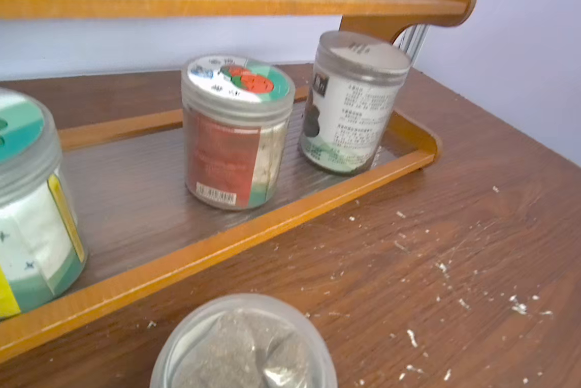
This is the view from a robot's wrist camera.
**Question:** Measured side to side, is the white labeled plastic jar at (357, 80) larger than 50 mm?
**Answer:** yes

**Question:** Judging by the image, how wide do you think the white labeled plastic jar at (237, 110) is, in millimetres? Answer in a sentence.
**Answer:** It's about 77 mm across.

